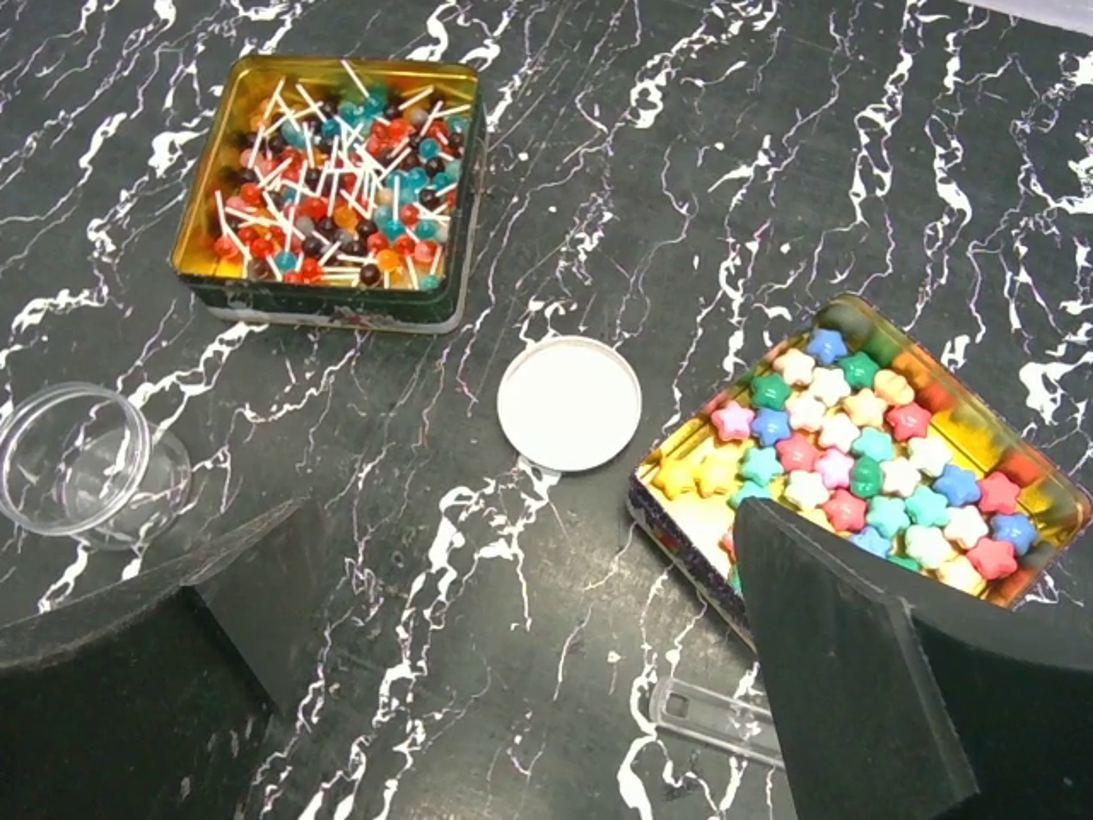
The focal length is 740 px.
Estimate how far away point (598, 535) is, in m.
0.425
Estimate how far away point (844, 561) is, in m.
0.104
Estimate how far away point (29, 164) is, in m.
0.535
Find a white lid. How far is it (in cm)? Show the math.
Location: (569, 402)
Edge pixels: (496, 404), (641, 404)
Span in pixels = 641 - 496 = 145 px
Real span: about 8.8 cm
Depth = focal length * real span / span in pixels = 740 * 8.8 / 145 = 44.9 cm
